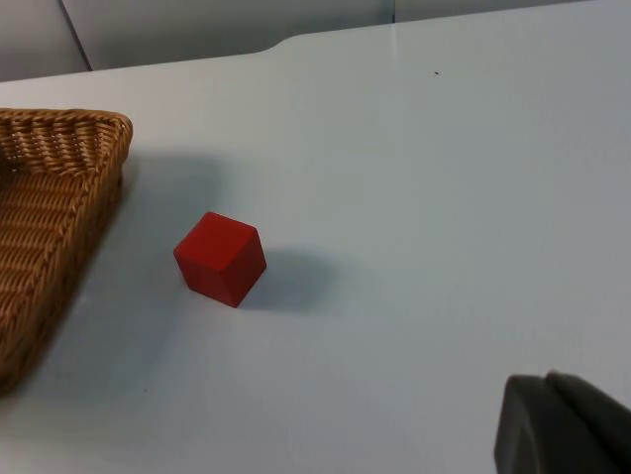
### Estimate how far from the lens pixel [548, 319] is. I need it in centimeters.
45.9 cm

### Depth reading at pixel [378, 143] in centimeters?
61.3 cm

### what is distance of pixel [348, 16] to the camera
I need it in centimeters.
77.8 cm

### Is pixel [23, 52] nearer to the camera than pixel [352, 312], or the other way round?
Pixel [352, 312]

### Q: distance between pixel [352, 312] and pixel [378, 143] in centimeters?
20.7 cm

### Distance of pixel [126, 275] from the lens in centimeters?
53.2 cm

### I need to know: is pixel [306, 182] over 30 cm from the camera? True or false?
True

